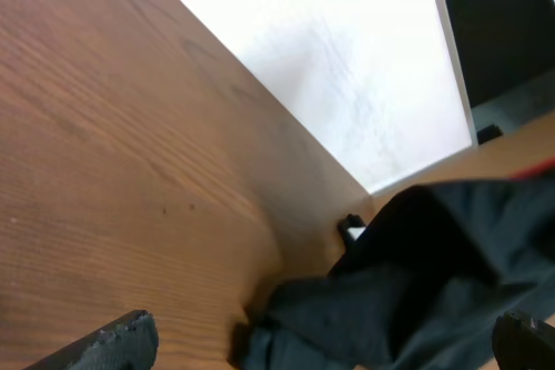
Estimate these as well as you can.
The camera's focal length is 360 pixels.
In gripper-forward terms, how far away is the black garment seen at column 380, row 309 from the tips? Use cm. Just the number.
16.1

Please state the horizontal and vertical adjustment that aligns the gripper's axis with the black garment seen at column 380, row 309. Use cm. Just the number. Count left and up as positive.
-4.5, -14.2

